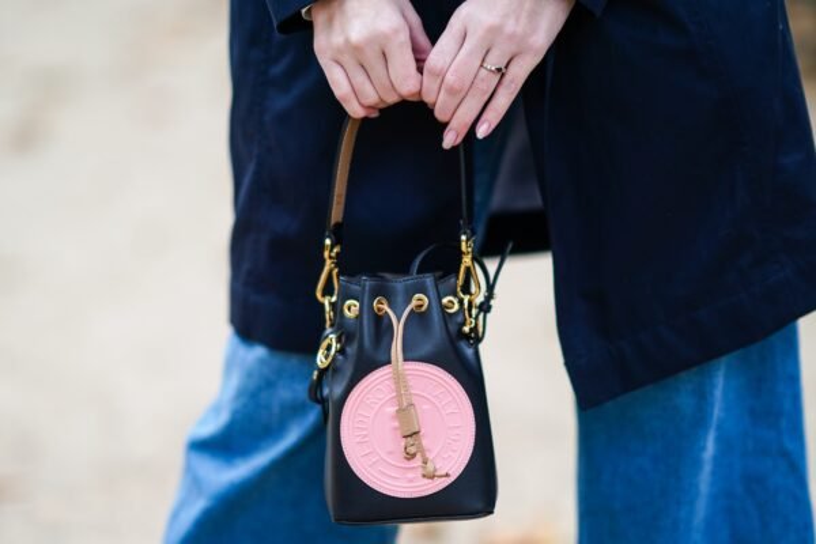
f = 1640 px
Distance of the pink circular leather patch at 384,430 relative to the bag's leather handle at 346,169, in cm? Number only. 18.7
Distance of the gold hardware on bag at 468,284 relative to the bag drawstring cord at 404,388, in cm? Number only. 10.2
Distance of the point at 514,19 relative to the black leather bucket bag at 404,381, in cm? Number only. 25.8
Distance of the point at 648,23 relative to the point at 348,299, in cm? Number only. 28.4
